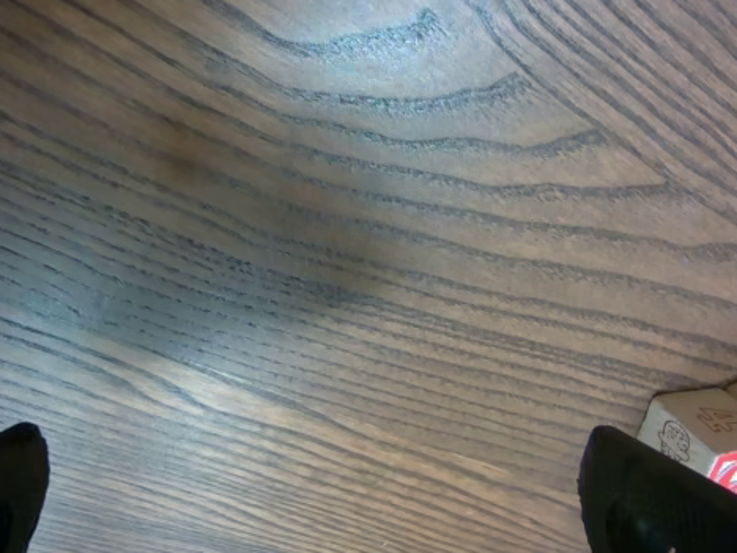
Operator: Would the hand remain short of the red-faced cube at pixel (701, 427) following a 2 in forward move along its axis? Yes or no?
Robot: yes
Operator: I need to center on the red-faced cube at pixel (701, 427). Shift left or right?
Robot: Easy: right.
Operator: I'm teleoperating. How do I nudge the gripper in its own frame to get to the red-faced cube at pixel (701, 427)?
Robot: Move 5.7 in right, 2.3 in down and 2.7 in forward.
